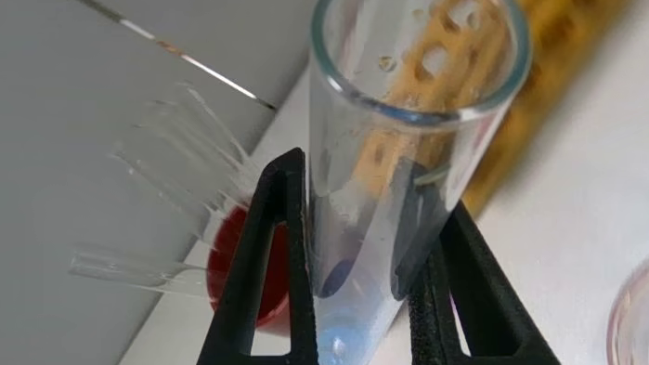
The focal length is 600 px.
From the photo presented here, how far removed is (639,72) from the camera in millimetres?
331

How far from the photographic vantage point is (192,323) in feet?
1.651

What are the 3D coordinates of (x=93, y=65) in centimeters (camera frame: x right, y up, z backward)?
(-16.6, 8.4, -42.3)

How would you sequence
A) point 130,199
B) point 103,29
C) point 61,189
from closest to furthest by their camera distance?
point 103,29
point 61,189
point 130,199

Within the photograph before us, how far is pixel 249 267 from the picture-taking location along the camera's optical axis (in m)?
0.098

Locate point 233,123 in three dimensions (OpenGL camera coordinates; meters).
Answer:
(-0.078, 0.051, -0.509)

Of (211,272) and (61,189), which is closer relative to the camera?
(211,272)

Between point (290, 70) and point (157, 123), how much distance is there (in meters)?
0.123

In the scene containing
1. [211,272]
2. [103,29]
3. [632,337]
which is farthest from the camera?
[103,29]

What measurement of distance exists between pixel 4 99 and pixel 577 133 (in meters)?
0.366

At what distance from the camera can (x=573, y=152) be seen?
0.337 metres

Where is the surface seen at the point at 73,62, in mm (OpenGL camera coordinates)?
(-177, 84, -414)

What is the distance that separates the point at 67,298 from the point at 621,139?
43.4 centimetres

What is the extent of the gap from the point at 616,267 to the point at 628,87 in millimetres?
101

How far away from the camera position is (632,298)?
0.292 meters

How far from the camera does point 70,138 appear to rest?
43.8 cm

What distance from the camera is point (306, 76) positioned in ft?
1.693

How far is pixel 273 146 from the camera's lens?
511 millimetres

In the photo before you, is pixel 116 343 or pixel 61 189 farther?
pixel 116 343

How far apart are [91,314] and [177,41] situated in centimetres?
25.3

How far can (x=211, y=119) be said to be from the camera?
19.55 inches

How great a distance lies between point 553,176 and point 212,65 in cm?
27.0

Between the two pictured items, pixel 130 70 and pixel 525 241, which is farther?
pixel 130 70
